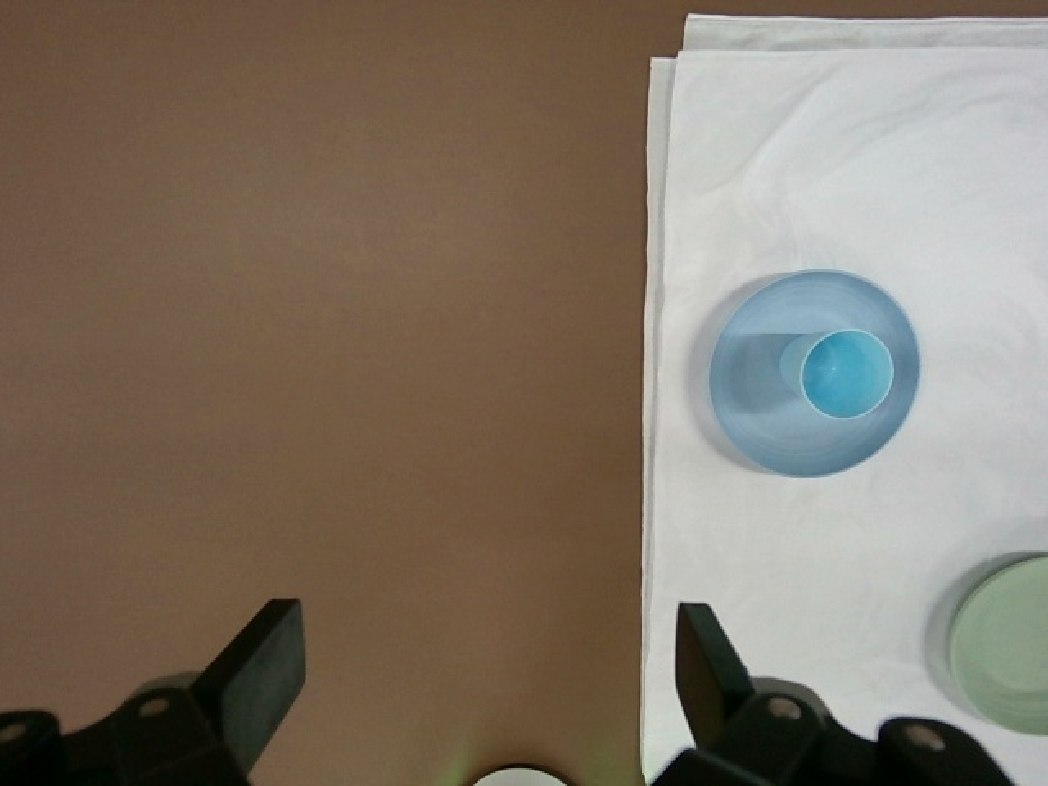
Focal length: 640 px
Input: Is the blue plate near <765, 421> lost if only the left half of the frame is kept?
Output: yes
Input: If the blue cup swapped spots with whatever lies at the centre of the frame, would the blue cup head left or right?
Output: left
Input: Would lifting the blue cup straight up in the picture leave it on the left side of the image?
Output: no
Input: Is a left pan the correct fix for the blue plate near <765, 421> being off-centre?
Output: no
